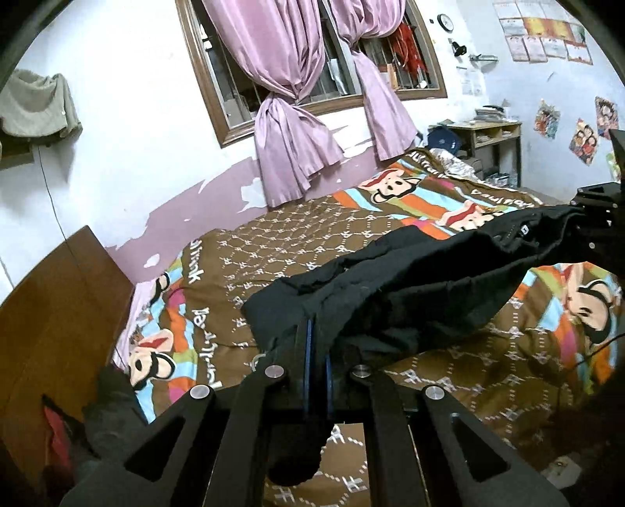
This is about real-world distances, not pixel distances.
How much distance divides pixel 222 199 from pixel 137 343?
2.700 feet

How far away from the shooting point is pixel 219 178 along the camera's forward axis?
110.2 centimetres

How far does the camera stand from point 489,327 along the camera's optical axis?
35.0cm

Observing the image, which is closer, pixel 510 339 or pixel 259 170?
pixel 510 339

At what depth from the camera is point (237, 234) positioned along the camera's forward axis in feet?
3.265

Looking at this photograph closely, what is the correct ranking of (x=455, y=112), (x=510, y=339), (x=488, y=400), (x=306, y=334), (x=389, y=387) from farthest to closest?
1. (x=455, y=112)
2. (x=510, y=339)
3. (x=488, y=400)
4. (x=306, y=334)
5. (x=389, y=387)

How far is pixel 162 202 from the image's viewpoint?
3.357 feet

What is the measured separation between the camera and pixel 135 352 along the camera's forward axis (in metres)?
0.548

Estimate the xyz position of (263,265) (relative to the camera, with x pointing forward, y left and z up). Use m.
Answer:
(0.730, 0.154, -0.009)

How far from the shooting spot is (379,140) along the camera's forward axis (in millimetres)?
1276

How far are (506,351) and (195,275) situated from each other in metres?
0.959

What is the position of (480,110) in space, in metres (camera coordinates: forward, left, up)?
(1.437, -1.518, 1.381)

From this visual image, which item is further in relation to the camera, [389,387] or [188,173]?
[188,173]

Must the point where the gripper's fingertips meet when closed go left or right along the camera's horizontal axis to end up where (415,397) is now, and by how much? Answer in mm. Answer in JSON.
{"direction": "right", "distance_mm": 33}

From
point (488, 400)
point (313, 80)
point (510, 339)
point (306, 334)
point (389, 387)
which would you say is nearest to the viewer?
point (389, 387)

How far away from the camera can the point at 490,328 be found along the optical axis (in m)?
0.348

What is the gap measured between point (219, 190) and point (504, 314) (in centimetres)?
125.6

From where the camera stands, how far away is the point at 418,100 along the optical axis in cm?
128.1

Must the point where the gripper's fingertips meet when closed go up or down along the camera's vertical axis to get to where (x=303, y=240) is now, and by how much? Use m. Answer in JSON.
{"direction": "up", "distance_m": 0.115}

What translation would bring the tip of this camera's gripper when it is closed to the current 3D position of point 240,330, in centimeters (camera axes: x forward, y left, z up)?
(40.5, 17.5, -12.7)

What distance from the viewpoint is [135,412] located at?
359 mm

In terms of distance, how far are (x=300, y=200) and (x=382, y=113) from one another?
0.739 m

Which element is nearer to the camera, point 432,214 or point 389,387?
point 389,387

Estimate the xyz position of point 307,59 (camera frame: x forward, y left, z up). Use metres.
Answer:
(0.919, 0.032, 1.072)

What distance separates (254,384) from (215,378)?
487 mm

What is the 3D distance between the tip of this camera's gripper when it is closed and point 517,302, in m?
0.492

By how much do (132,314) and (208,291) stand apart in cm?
53.2
